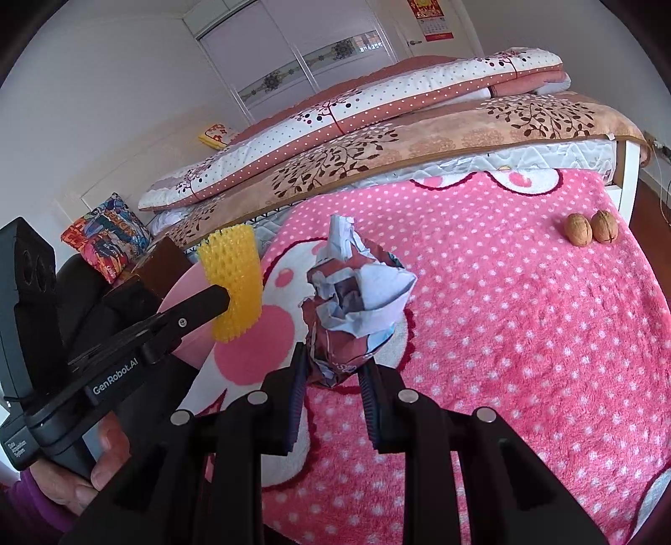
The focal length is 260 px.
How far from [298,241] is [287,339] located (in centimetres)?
17.2

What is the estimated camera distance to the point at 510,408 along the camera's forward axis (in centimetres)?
13.1

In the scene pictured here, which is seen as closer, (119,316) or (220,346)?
(220,346)

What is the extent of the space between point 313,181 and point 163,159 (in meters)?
1.371

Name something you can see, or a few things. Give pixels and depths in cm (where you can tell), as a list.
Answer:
- colourful cushion [107, 239]
- blanket [524, 336]: 15.9 cm
- crumpled paper wrapper [357, 302]: 8.5 cm

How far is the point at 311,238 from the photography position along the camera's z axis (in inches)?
15.06

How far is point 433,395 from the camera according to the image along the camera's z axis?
0.165m

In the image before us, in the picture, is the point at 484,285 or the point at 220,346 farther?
the point at 220,346

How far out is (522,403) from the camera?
0.418 feet

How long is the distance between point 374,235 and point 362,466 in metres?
0.263

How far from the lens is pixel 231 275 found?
0.542ft

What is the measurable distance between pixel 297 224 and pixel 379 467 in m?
0.363

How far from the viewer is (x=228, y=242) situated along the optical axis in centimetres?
16.3

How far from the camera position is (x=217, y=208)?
2.542ft

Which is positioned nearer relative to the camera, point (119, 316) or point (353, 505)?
point (353, 505)

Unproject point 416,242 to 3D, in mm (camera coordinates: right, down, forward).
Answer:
(95, -48, 284)

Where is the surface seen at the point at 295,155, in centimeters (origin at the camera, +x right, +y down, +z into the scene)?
(-12.3, -42.6, 77.0)

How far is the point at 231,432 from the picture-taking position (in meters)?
0.061
